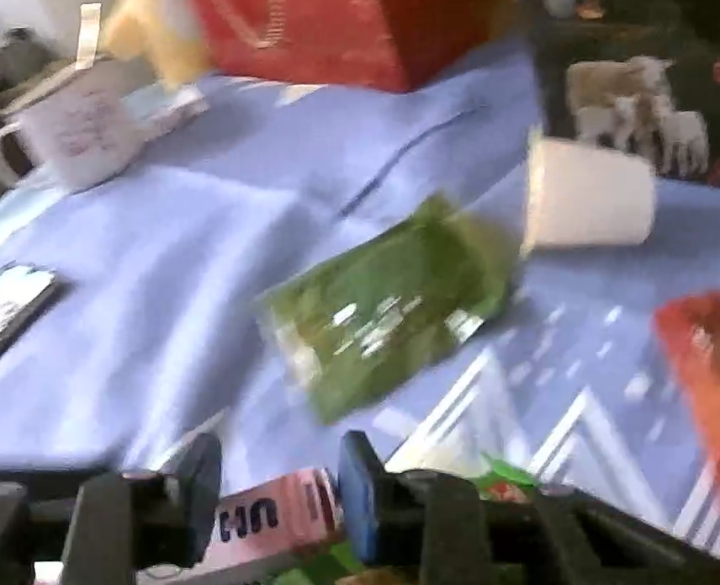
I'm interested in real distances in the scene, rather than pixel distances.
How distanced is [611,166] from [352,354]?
0.359ft

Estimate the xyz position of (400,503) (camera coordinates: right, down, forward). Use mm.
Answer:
(7, 32, 92)

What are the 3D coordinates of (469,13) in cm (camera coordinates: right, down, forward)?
(8.2, -19.5, 40.7)

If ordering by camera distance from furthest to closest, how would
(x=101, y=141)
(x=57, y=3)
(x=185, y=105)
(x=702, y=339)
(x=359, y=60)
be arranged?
(x=57, y=3)
(x=185, y=105)
(x=101, y=141)
(x=359, y=60)
(x=702, y=339)

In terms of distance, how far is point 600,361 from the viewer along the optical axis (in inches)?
6.94

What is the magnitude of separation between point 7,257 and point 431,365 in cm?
35.0

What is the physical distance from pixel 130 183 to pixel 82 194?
0.056m

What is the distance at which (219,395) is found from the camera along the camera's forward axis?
218 millimetres

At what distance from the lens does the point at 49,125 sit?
413 mm

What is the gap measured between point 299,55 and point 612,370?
0.336m

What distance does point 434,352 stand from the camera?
201mm

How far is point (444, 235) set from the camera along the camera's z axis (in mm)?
233

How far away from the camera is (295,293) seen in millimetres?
243

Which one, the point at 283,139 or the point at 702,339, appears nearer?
the point at 702,339

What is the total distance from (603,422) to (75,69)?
18.47 inches

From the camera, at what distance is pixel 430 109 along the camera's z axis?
33.0cm

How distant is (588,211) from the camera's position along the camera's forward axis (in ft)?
0.649

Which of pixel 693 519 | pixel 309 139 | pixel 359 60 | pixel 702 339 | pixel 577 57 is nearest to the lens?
pixel 693 519

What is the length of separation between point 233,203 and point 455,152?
119 mm

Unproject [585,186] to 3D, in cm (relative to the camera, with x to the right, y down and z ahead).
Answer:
(7.5, -3.5, 19.6)

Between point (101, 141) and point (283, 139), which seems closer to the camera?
point (283, 139)

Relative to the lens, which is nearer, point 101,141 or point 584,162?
point 584,162

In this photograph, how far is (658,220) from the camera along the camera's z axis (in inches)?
8.45
